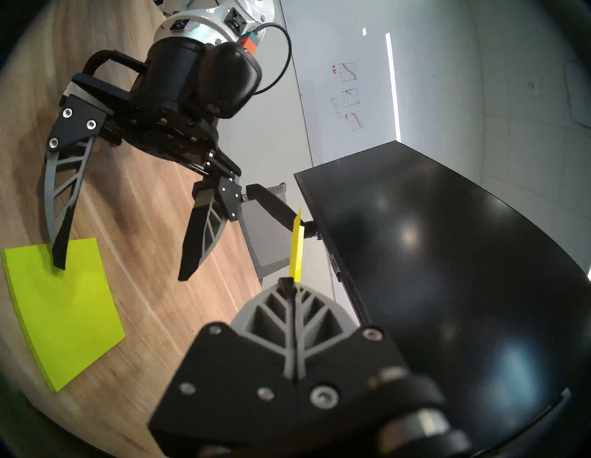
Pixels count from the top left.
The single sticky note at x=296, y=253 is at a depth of 13.5 cm.
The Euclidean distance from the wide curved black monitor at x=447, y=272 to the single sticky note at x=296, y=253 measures 29.9 cm.
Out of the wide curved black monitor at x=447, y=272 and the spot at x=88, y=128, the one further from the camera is the wide curved black monitor at x=447, y=272.
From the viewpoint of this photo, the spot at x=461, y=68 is 175.0 cm away.
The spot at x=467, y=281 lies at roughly 29.4 cm from the camera.
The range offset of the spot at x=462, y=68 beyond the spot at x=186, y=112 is 161.5 cm.
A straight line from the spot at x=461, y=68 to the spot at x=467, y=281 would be 253.3 cm long.
